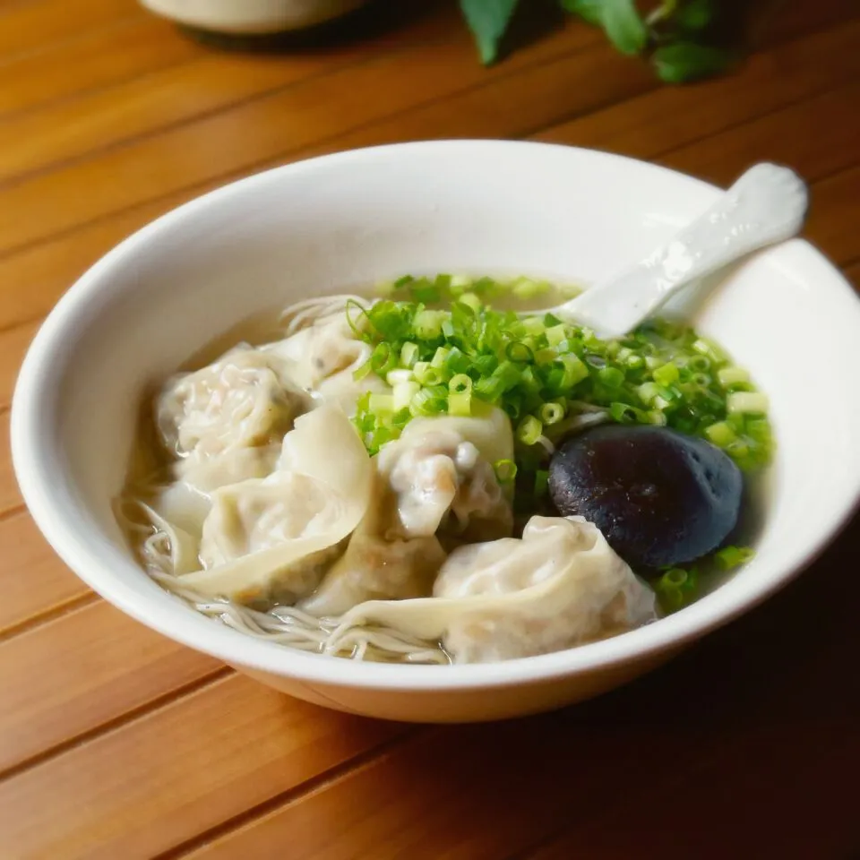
Input: what is distance between the shiitake mushroom cap at (648, 491) and the green leaf at (688, 62)
Output: approx. 242 millimetres
Input: Width across the shiitake mushroom cap, please.
Output: approx. 44 millimetres
Input: Pick the farther one: the green leaf at (688, 62) or the shiitake mushroom cap.
Output: the green leaf
